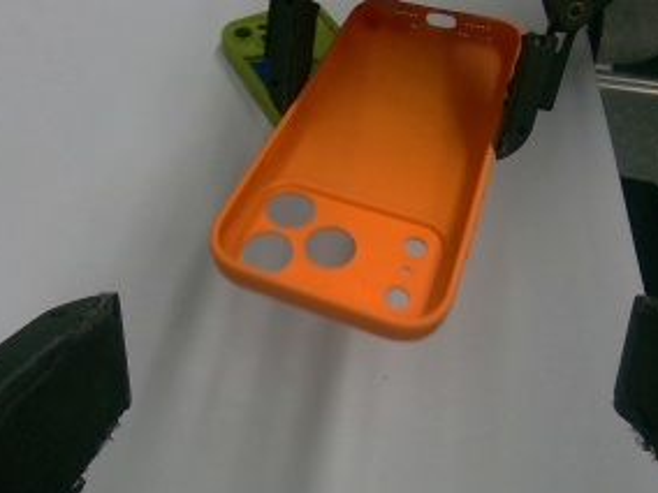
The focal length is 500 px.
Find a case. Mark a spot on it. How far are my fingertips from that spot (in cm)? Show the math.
Where the fingertips would meet: pixel (369, 311), depth ~ 11.4 cm
Case: pixel (374, 174), depth ~ 18.0 cm
Forward = object depth - fingertip depth = 18.0 - 11.4 = 6.6 cm
Right of the fingertips ~ 0.7 cm
Down from the fingertips ~ -4.4 cm
Straight-line distance = sqrt(forward**2 + right**2 + down**2) = sqrt(6.6**2 + 0.7**2 + (-4.4)**2) = 8.0 cm
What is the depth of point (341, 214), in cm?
17.1
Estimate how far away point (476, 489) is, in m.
0.213
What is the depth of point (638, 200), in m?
0.391
